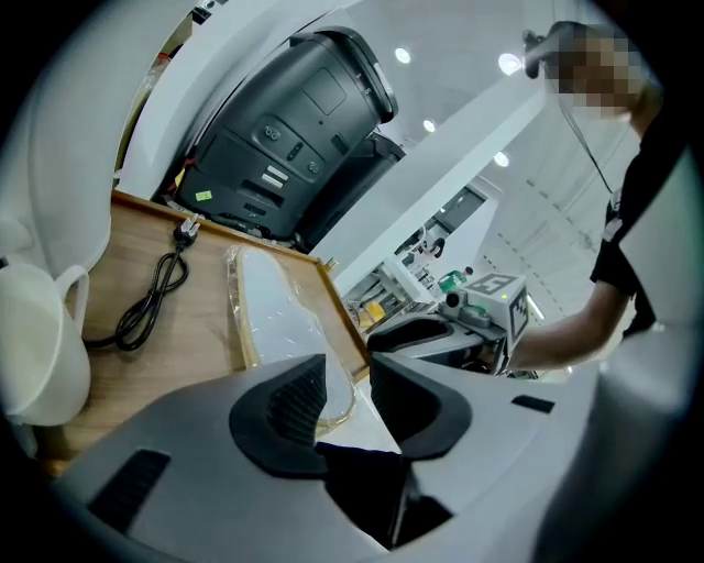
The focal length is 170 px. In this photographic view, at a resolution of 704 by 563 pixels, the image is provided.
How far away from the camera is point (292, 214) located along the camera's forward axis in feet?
2.618

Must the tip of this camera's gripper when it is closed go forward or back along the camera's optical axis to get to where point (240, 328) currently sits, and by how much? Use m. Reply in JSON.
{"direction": "forward", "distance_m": 0.053}

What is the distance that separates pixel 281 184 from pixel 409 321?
0.731 metres

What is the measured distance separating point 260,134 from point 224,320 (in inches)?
25.19

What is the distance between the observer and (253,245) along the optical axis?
0.281 metres

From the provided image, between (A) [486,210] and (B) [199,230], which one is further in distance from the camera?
(A) [486,210]

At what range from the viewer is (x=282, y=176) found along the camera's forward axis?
60.4 centimetres

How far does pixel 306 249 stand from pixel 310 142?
2.241ft

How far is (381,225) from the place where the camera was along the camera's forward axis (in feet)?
2.293

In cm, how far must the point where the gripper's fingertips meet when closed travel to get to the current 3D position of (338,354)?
19.0

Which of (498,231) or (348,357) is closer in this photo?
(348,357)

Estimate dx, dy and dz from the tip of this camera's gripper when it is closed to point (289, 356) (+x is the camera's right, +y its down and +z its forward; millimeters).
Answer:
(-73, 34, 54)

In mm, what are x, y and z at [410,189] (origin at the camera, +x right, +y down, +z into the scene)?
(263, -378, 649)

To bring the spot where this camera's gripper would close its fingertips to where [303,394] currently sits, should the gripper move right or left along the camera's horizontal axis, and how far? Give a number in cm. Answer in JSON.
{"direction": "left", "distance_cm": 3.6}

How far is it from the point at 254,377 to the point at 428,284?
4017mm

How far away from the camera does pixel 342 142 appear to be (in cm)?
62.7

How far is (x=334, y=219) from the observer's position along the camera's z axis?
3.481 feet

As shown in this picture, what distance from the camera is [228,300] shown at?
18.6cm

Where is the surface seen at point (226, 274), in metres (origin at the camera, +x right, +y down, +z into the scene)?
(-0.177, -0.003, 0.205)

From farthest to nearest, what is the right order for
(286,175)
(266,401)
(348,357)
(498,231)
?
(498,231), (286,175), (348,357), (266,401)

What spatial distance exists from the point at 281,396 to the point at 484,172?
6757 millimetres

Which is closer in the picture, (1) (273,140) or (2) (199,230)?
(2) (199,230)

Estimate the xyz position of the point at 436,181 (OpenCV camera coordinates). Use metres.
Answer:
(0.359, -0.396, 0.594)

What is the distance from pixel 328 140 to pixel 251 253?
642mm

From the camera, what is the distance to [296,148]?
0.546m

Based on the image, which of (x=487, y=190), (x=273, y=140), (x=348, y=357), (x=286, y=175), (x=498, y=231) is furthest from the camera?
(x=487, y=190)

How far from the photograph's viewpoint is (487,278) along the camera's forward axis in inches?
7.40
